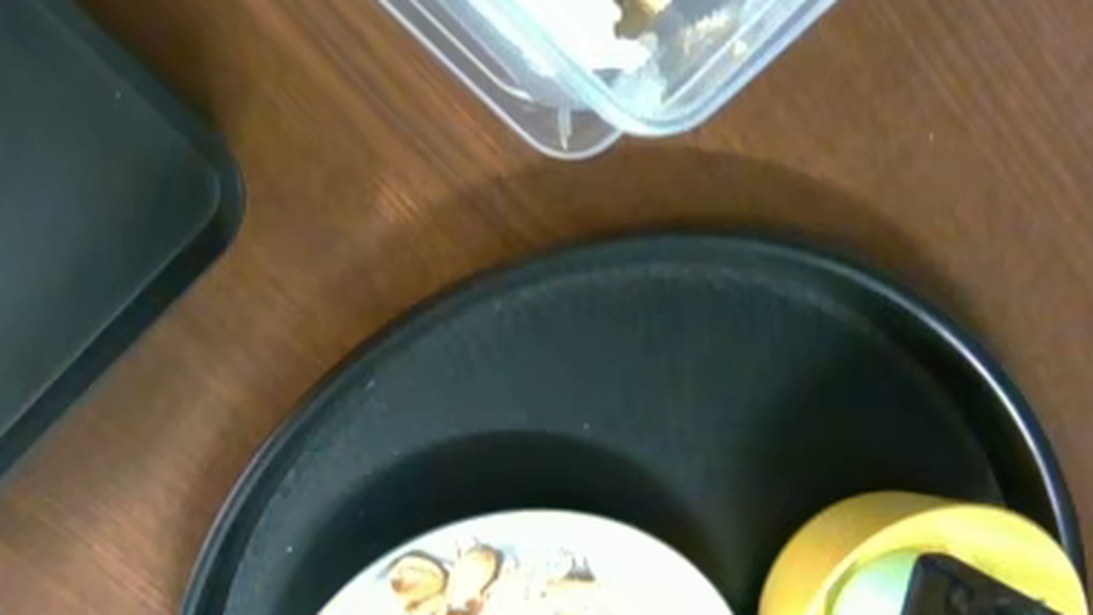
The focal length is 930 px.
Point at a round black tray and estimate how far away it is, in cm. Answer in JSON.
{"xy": [688, 384], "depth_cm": 34.8}
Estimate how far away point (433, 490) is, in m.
0.337
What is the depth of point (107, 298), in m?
0.308
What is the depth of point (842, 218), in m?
0.355
